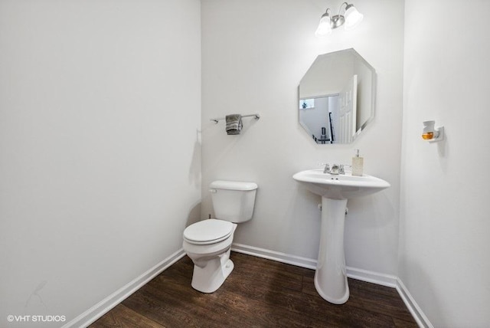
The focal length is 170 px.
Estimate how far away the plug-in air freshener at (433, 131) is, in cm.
85.5
